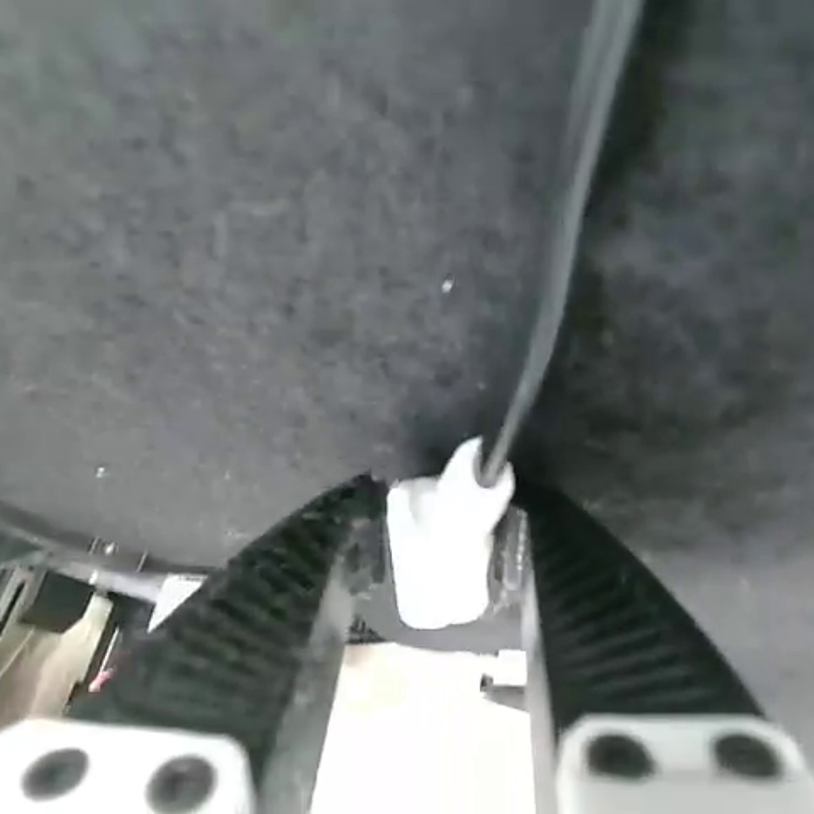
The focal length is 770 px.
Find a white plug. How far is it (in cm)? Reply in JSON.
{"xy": [443, 518], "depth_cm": 11.9}
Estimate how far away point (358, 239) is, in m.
0.085
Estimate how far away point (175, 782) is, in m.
0.075
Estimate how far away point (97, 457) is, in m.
0.159
